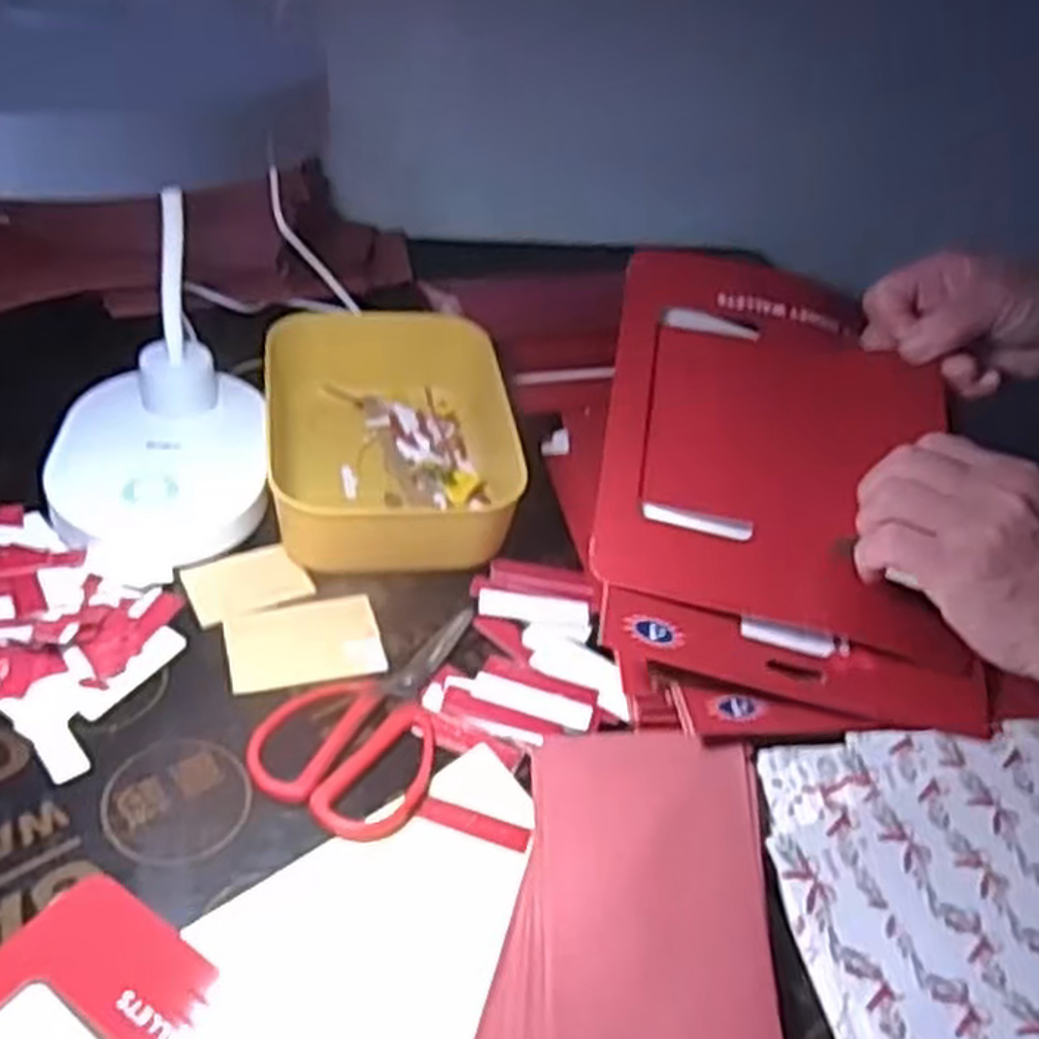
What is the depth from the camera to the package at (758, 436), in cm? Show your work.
Edges: (639, 254), (964, 670)
Physical size parallel to the image plane ≈ 27.8 cm
Size in pixels = sqrt((964 - 639)^2 + (670 - 254)^2) = 528 px
Focal length ≈ 1060 px
Depth = focal length * physical size / size in pixels = 1060 * 27.8 / 528 = 55.8 cm
